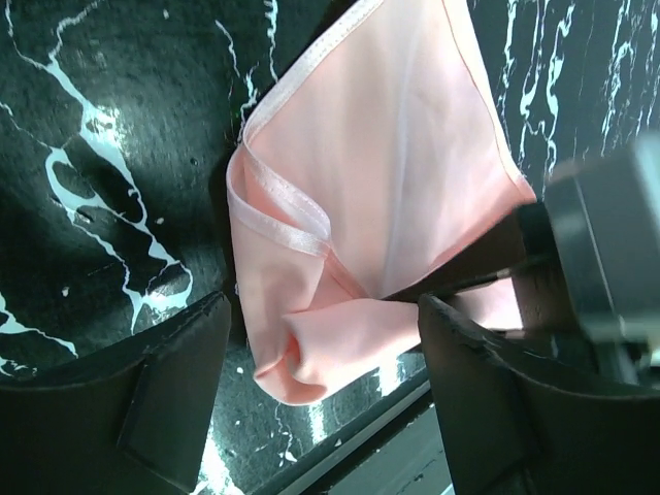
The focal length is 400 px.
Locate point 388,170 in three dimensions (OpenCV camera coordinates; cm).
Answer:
(3.1, -4.4, 21.8)

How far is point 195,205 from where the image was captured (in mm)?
158

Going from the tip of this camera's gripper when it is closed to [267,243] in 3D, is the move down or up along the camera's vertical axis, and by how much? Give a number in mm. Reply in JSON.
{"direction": "up", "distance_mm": 22}

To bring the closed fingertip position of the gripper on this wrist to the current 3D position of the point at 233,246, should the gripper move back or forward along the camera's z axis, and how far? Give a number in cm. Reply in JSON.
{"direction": "forward", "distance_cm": 1.9}

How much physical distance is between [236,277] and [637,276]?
0.143 m

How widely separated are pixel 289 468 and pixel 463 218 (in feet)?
0.622

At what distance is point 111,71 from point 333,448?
9.41 inches

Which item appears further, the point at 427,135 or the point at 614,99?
the point at 614,99

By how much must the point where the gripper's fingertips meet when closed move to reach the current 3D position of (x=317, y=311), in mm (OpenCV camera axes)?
(-5, 8, 34)

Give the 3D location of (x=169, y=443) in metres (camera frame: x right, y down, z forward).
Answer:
(-0.037, 0.044, 0.090)

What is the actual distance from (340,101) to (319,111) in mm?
14

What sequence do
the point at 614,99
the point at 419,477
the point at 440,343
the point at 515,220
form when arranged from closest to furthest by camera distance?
1. the point at 440,343
2. the point at 515,220
3. the point at 419,477
4. the point at 614,99

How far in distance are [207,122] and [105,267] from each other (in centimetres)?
6.5

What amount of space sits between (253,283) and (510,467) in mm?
120

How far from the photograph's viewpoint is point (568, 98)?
1.116 ft

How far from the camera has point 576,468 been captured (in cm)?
6.1

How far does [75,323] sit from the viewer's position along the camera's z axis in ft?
0.463

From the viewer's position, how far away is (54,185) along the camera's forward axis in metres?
0.126

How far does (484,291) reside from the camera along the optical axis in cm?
22.4

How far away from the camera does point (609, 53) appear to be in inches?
14.56

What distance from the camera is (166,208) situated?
15.1 cm

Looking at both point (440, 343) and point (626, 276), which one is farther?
point (440, 343)

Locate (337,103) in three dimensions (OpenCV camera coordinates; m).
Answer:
(0.003, -0.069, 0.188)

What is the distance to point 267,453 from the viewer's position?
0.726 feet

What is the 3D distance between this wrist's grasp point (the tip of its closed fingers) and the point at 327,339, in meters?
0.033

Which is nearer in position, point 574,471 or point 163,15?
point 574,471

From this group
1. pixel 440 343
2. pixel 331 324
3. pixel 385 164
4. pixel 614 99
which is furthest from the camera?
pixel 614 99
